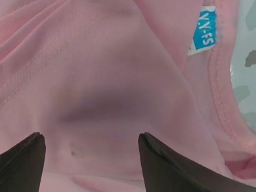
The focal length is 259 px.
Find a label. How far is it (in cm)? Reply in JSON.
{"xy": [202, 31], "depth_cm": 14.5}
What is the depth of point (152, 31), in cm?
14.5
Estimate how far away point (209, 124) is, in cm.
16.9
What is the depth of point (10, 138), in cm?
17.5
